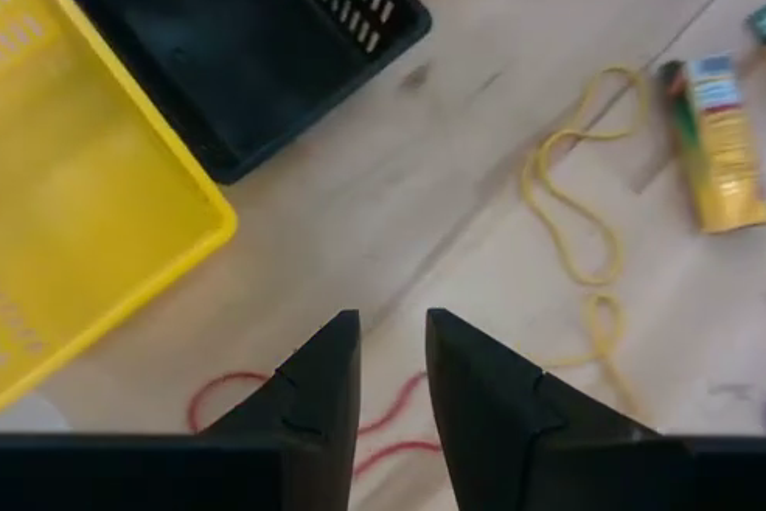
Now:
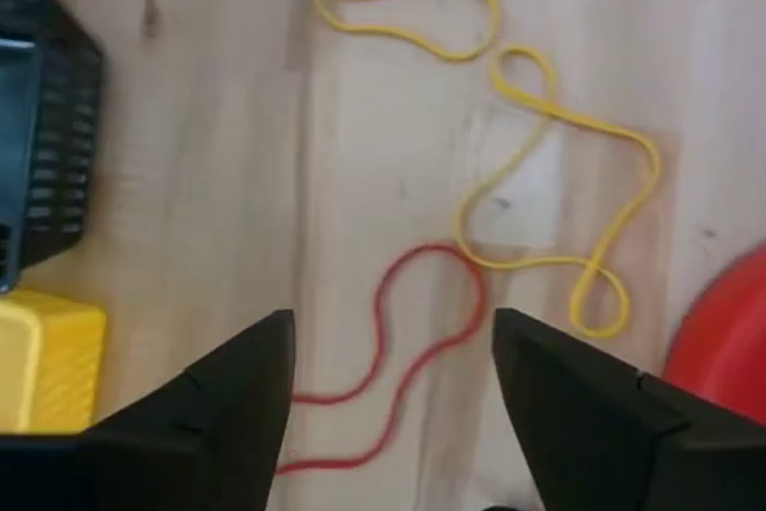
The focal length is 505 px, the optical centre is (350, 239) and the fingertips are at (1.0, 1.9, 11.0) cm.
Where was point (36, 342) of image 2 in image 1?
[218, 233]
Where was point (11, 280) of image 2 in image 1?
[230, 179]
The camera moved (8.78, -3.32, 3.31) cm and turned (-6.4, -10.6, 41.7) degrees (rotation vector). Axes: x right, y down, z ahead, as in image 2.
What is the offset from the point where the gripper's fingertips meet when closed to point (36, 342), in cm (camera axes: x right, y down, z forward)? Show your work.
Same point in image 1: (218, 233)
Lens distortion: small
With the camera's turn undone = (218, 233) rotated by (6.4, 10.6, -41.7) degrees = (316, 237)
Disparity in x = 316 - 36 = 280 px
Pixels from centre = 316 - 350 = -34 px
Depth = (focal length * move right - pixels from centre * move ahead) / disparity = (505 * 8.78 - (-34) * 3.31) / 280 = (4433.9 - (-112.54)) / 280 = 4546.44 / 280 = 16.2 cm
Right of the camera ~ -10.2 cm
Down from the camera ~ 3.4 cm
Offset = (right, down, depth) - fingertips = (-10.2, 3.4, 16.2) - (1.0, 1.9, 11.0) = (-11.2, 1.5, 5.2) cm
Would closing now pinch that exact spot? no
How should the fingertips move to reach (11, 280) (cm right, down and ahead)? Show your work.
Same point in image 1: (230, 179)
Lens distortion: small
With the camera's turn undone = (230, 179) rotated by (6.4, 10.6, -41.7) degrees = (289, 190)
Disparity in x = 289 - 11 = 278 px
Pixels from centre = 289 - 350 = -61 px
Depth = (focal length * move right - pixels from centre * move ahead) / disparity = (505 * 8.78 - (-61) * 3.31) / 278 = (4433.9 - (-201.91)) / 278 = 4635.81 / 278 = 16.7 cm
Right of the camera ~ -11.4 cm
Down from the camera ~ 1.4 cm
Offset = (right, down, depth) - fingertips = (-11.4, 1.4, 16.7) - (1.0, 1.9, 11.0) = (-12.4, -0.5, 5.7) cm
Would closing now pinch that exact spot? no
